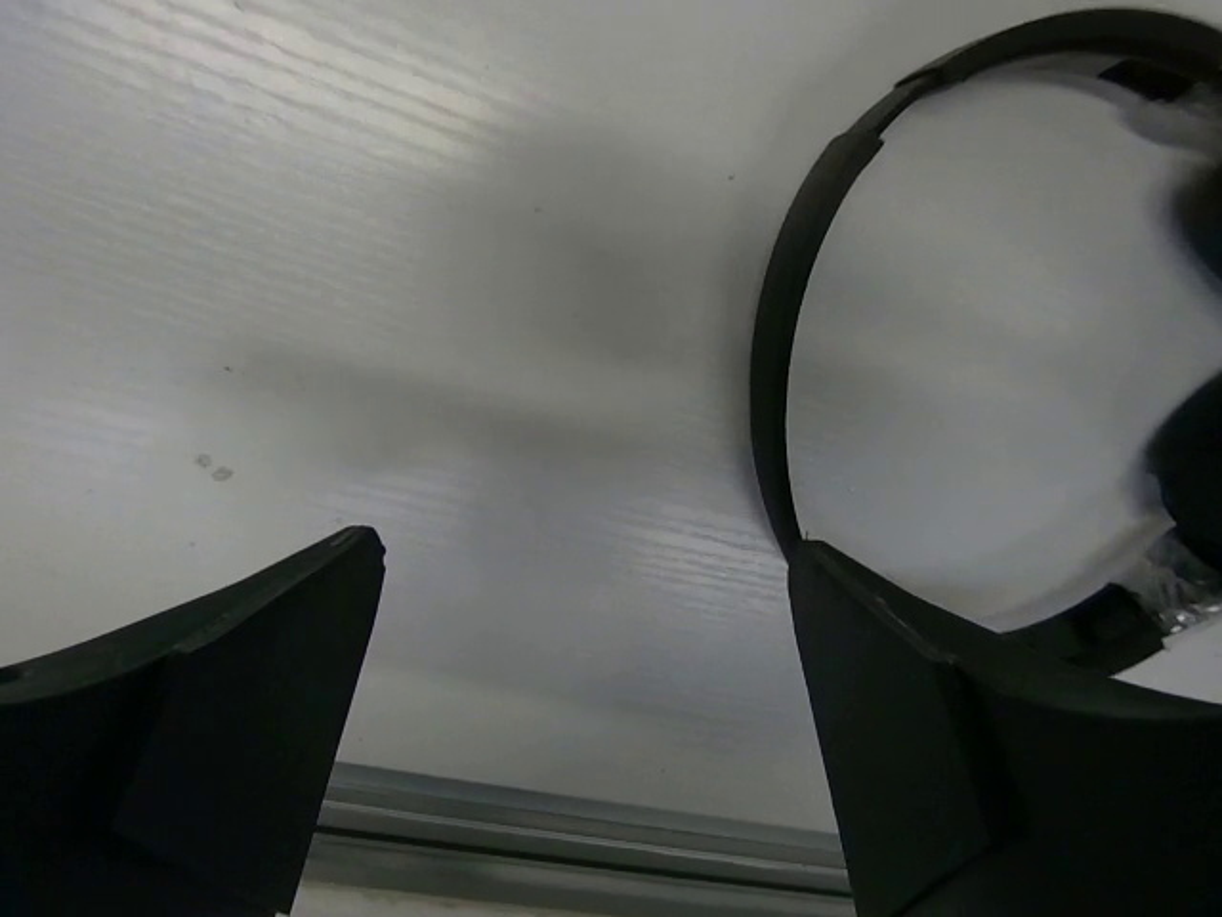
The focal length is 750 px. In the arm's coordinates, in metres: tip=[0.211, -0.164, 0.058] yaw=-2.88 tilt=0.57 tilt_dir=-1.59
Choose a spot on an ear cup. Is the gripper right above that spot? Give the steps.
Ear cup: at (1186, 449)
Where the gripper would land: (555, 467)
Offset right in the picture ≈ 0.177 m
Offset up in the picture ≈ 0.001 m
Picture right, in the arm's axes = (cos(yaw), sin(yaw)) = (cos(-2.88), sin(-2.88)) = (-0.966, -0.259)
Picture up, in the arm's axes = (-sin(yaw), cos(yaw)) = (0.259, -0.966)
Move = offset right × picture right + offset up × picture up = 0.177 × (-0.966, -0.259) + 0.001 × (0.259, -0.966) = (-0.171, -0.047) m
Target = tip + move = (0.211, -0.164) + (-0.171, -0.047) = (0.040, -0.211) m
Length of the move = √((-0.171)² + (-0.047)²) = 0.177 m
Lined up (within 0.02 m)? 0.177 ≥ 0.02, so no
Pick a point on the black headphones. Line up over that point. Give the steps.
Black headphones: at (1169, 52)
Where the gripper would land: (555, 467)
Offset right in the picture ≈ 0.139 m
Offset up in the picture ≈ 0.098 m
Picture right, in the arm's axes = (cos(yaw), sin(yaw)) = (cos(-2.88), sin(-2.88)) = (-0.966, -0.259)
Picture up, in the arm's axes = (-sin(yaw), cos(yaw)) = (0.259, -0.966)
Move = offset right × picture right + offset up × picture up = 0.139 × (-0.966, -0.259) + 0.098 × (0.259, -0.966) = (-0.109, -0.131) m
Target = tip + move = (0.211, -0.164) + (-0.109, -0.131) = (0.102, -0.295) m
Length of the move = √((-0.109)² + (-0.131)²) = 0.170 m
Lined up to begin with (within 0.02 m)? 0.170 ≥ 0.02, so no
